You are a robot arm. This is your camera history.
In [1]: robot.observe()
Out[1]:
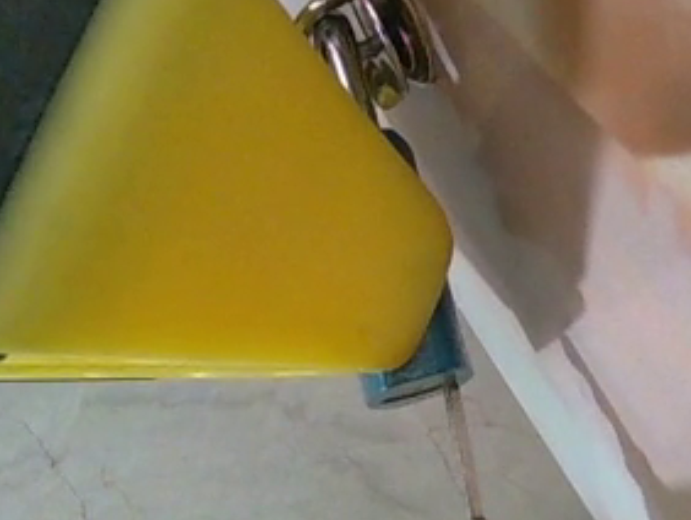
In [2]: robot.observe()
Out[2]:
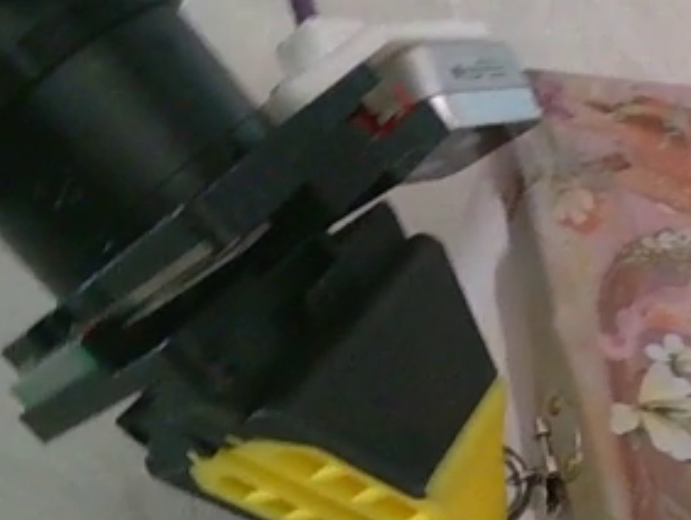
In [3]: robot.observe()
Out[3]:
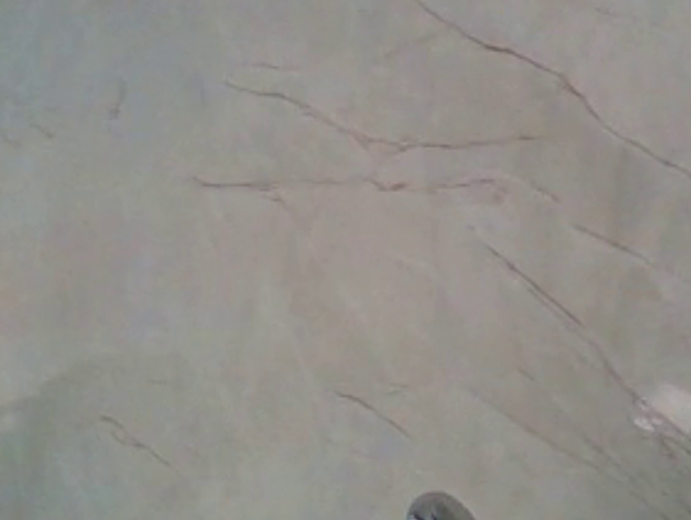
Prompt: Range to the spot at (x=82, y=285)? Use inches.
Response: 9.2 inches

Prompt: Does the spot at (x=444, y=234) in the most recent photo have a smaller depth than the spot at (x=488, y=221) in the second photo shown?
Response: yes

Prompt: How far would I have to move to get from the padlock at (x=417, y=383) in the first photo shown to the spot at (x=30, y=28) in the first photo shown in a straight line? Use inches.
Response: 1.8 inches

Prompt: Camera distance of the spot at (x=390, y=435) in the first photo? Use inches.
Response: 8.5 inches

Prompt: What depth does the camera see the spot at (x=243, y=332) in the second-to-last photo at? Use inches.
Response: 7.2 inches

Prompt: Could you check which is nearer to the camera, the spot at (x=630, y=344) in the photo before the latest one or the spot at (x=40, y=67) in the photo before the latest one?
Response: the spot at (x=40, y=67) in the photo before the latest one

